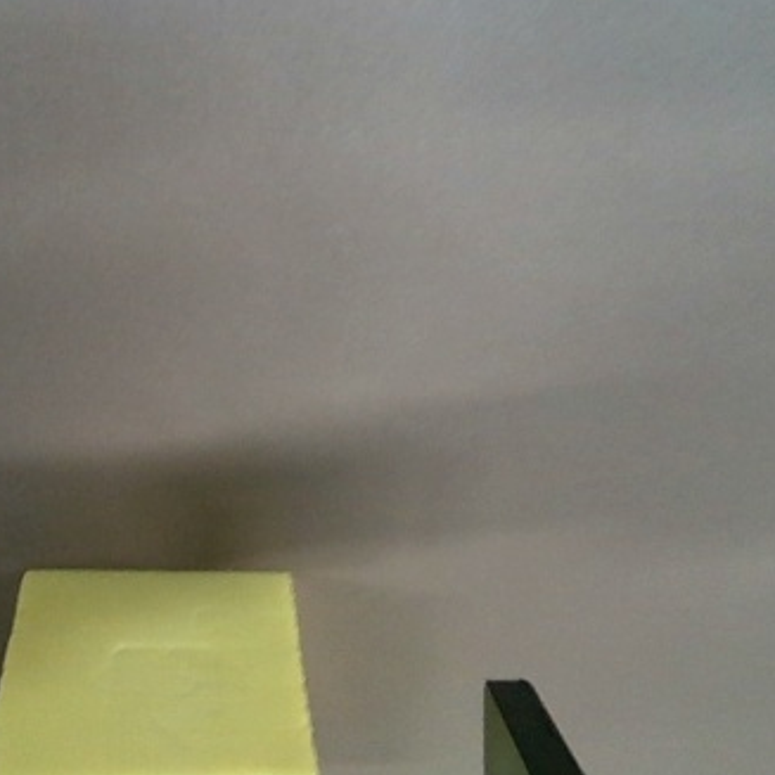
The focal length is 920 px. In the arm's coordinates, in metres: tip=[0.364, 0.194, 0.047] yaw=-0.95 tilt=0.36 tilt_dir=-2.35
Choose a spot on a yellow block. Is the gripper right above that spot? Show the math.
Yellow block: at (148, 750)
Going straight down, the gripper lands at: (213, 514)
Offset right in the image ≈ -0.013 m
Offset up in the image ≈ -0.015 m
Image right, in the arm's axes = (cos(yaw), sin(yaw)) = (cos(-0.95), sin(-0.95)) = (0.582, -0.813)
Image up, in the arm's axes = (-sin(yaw), cos(yaw)) = (0.813, 0.582)
Move = offset right × image right + offset up × image up = -0.013 × (0.582, -0.813) + (-0.015) × (0.813, 0.582) = (-0.020, 0.002) m
Goal = tip + move = (0.364, 0.194) + (-0.020, 0.002) = (0.344, 0.196) m
Length of the move = √((-0.020)² + 0.002²) = 0.02010 m
Lined up (within 0.02 m)? 0.02010 ≥ 0.02, so no
